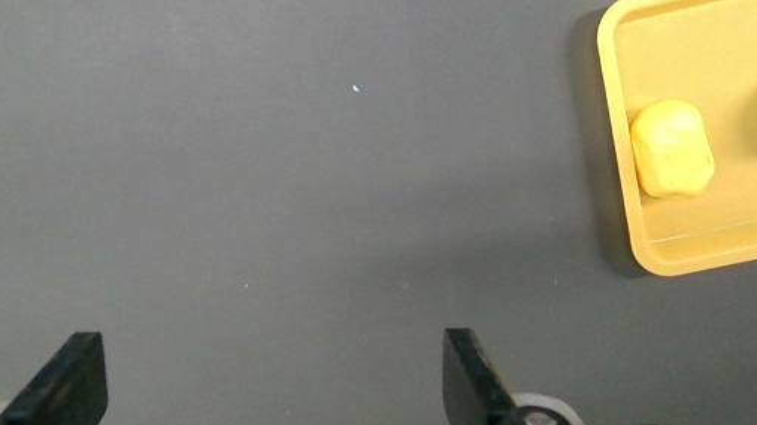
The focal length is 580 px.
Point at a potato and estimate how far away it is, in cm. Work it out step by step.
Pixel: (672, 146)
Opposite edges: (662, 102), (681, 194)
Size in pixels = sqrt((681 - 662)**2 + (194 - 102)**2) = 94 px
Physical size ~ 8.1 cm
Distance = focal length * physical size / size in pixels = 580 * 8.1 / 94 = 50.0 cm
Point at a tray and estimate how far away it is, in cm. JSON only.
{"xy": [621, 106], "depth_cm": 51.2}
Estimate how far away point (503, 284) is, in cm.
56.5
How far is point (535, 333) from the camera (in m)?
0.57
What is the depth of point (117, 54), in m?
0.55
